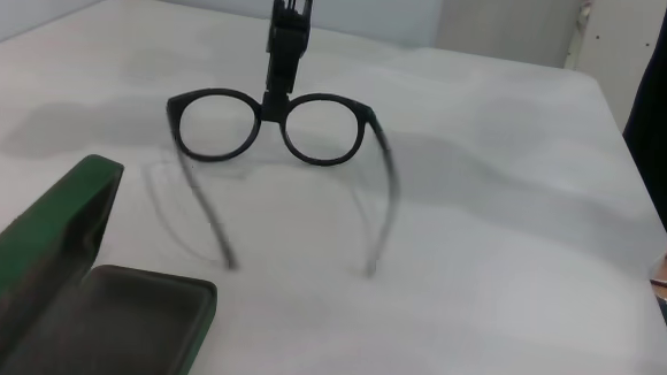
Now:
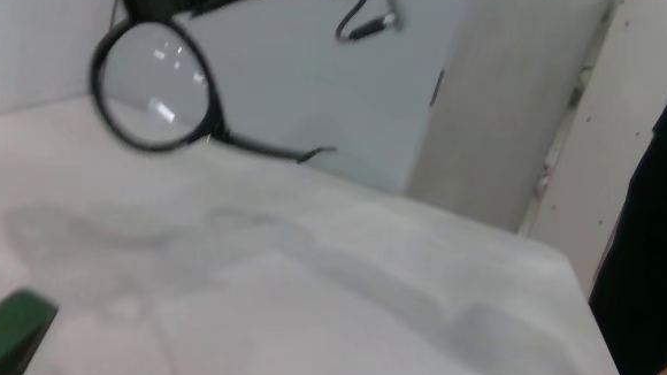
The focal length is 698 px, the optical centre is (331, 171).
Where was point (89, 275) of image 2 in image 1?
[147, 151]
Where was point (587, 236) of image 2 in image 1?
[633, 61]
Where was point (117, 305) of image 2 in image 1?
[176, 172]
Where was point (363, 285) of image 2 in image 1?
[393, 131]
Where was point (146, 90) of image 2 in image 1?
out of view
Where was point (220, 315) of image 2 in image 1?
[265, 170]
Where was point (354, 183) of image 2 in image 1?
[380, 41]
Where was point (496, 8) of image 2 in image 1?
out of view
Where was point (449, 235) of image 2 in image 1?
[474, 76]
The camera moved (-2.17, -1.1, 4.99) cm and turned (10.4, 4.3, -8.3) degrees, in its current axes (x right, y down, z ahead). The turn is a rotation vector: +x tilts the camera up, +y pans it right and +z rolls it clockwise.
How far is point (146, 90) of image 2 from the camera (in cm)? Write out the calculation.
In image 1: out of view, so can't triangulate
Depth by eye ≈ 86.3 cm
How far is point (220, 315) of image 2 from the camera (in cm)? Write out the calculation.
In image 1: (265, 170)
Lens distortion: small
Corrected for the turn = (265, 170) rotated by (-10.4, -4.3, 8.3) degrees = (202, 285)
Parallax in y = 285 - 315 = -30 px
Pixels from centre = 285 - 171 = 114 px
Depth = (focal length · move down - pixels from centre · move ahead) / parallax = (698 · (-1.1) - 114 · 4.99) / (-30) = (-767.8 - 568.86) / (-30) = -1336.66 / (-30) = 44.6 cm
